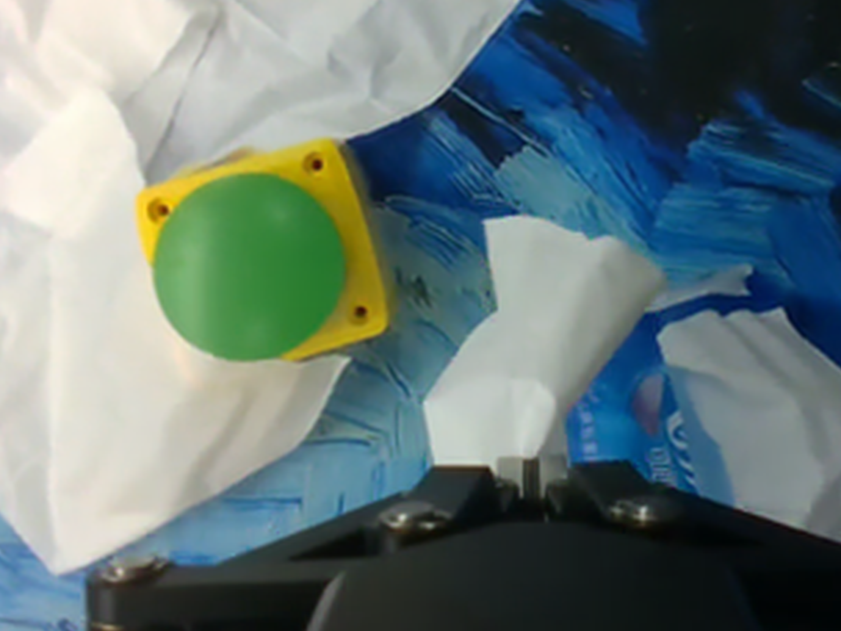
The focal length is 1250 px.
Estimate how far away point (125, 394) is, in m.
0.430
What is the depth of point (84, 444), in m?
0.450
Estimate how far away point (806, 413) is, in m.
0.395
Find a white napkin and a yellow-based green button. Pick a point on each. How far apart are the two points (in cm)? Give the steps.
White napkin: at (811, 455), depth ≈ 39.1 cm
Yellow-based green button: at (247, 261), depth ≈ 38.8 cm
Difference across the image ≈ 18.6 cm
Depth difference = 39.1 − 38.8 = 0.3 cm
Total distance = √(difference across the image² + depth difference²) = √(18.6² + 0.3²) = 18.6 cm
